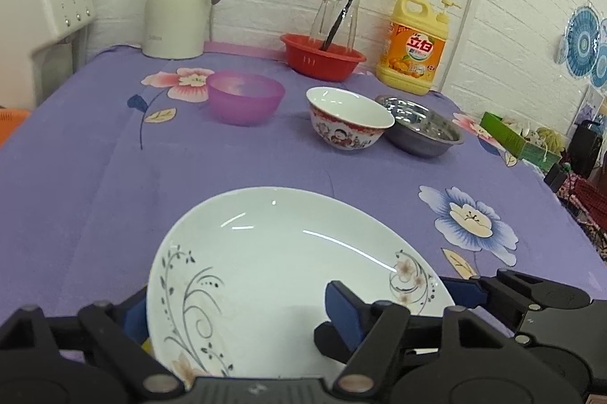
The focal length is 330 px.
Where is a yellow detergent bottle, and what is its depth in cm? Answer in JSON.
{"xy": [417, 37], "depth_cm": 62.9}
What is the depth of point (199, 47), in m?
0.62
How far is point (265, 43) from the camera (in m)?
0.73
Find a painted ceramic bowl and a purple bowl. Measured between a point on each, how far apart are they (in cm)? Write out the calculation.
Painted ceramic bowl: pixel (347, 131), depth: about 35.3 cm
Purple bowl: pixel (243, 99), depth: about 36.1 cm
Difference in the image plane: about 12.1 cm
Depth difference = 36.1 - 35.3 = 0.8 cm
Straight-line distance = sqrt(difference in the image plane^2 + depth difference^2) = sqrt(12.1^2 + 0.8^2) = 12.1 cm
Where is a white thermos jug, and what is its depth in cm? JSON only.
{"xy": [179, 1], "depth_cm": 52.5}
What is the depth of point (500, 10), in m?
0.66
